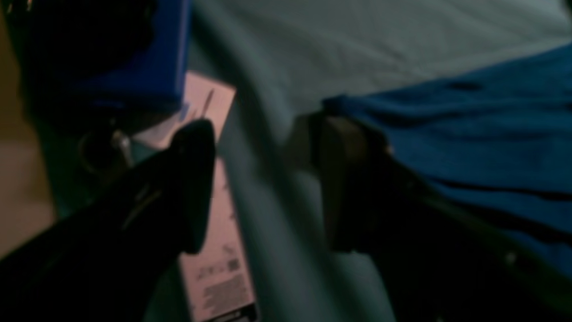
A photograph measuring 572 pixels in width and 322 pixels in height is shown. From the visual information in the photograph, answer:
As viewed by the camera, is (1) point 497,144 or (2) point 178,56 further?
(1) point 497,144

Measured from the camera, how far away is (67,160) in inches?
8.96

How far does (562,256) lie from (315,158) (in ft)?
0.971

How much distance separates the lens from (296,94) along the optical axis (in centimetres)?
29.4

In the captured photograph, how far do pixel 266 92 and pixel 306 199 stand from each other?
0.103 meters

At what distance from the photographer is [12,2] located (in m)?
0.237

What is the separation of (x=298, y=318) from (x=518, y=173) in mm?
290

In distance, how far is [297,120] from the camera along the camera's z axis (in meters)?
0.288

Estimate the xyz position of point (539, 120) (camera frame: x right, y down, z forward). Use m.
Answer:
(0.303, -0.048, 0.377)

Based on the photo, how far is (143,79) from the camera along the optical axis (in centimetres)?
21.7

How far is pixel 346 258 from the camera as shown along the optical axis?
273 mm

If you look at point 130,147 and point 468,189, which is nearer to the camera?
point 130,147

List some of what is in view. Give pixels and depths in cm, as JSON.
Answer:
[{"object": "white tag", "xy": [217, 279], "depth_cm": 22.6}]

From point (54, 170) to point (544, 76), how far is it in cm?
54.3

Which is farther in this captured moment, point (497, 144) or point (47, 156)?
point (497, 144)

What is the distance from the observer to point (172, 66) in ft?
0.739

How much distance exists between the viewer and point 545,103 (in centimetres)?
38.8

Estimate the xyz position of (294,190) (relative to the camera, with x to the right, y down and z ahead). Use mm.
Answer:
(7, 26, 273)
